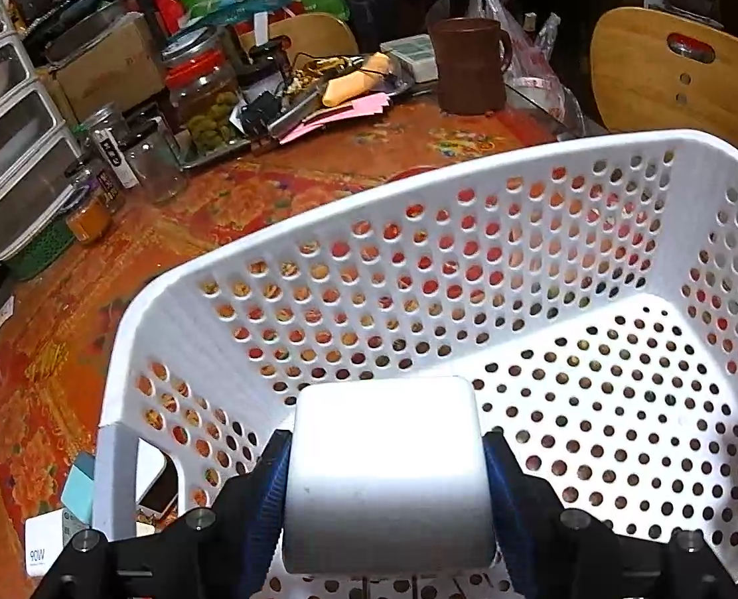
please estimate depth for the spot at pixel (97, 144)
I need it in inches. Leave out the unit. 19.2
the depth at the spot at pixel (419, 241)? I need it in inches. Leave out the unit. 7.1
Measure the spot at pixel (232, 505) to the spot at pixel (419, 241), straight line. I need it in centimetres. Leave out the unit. 13.5
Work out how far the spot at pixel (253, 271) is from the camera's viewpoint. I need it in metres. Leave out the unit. 0.170
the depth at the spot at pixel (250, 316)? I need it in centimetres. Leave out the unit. 18.6
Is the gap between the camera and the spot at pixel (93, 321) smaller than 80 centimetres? yes
